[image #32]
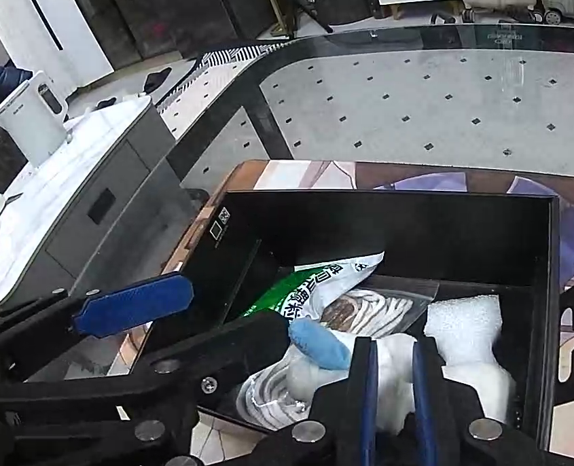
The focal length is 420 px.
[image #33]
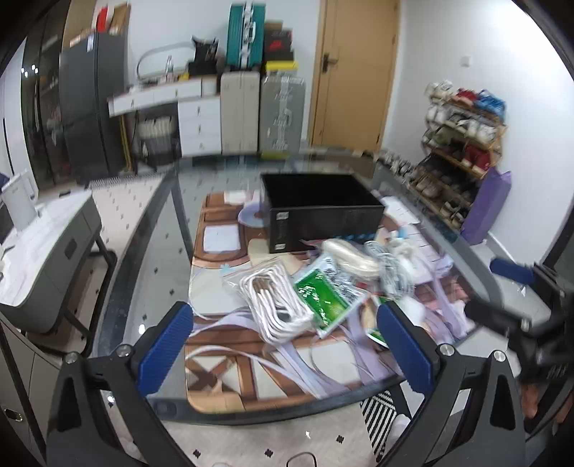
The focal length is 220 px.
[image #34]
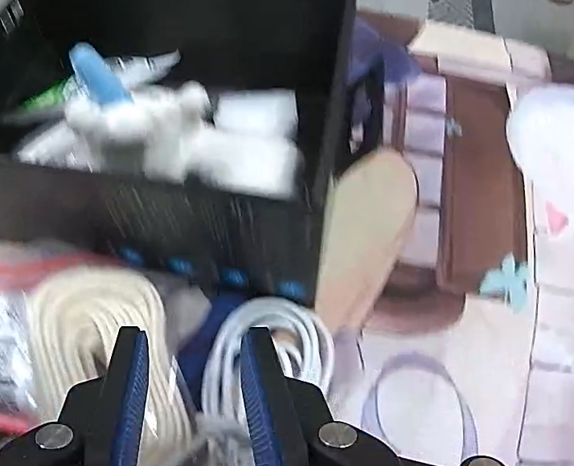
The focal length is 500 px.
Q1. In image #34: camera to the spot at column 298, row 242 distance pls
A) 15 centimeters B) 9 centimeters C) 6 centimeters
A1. A

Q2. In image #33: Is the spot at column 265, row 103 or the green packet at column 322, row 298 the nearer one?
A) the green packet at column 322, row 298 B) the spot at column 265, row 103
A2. A

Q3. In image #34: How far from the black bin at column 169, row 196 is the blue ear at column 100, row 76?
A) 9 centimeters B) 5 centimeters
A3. B

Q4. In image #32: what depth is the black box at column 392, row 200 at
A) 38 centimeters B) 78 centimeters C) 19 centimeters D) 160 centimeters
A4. C

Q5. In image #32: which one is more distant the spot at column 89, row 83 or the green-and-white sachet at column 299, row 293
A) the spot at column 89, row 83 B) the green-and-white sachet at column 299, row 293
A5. A

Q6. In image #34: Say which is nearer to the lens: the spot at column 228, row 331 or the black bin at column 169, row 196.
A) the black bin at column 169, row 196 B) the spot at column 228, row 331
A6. A

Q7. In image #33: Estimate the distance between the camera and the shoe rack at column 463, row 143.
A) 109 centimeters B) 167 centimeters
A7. A

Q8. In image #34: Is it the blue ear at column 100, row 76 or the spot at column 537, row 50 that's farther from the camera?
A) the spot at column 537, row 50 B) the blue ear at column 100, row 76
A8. A

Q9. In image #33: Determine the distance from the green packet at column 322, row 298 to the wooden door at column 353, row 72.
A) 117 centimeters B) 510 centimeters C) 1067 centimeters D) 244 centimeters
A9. D

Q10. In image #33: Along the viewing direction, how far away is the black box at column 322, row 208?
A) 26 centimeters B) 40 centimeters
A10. A

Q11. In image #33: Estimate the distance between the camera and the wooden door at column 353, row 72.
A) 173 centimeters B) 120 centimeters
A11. A

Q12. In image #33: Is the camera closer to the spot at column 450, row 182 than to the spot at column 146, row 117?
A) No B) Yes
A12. B

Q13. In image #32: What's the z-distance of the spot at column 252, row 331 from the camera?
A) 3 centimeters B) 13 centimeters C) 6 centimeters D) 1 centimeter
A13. B

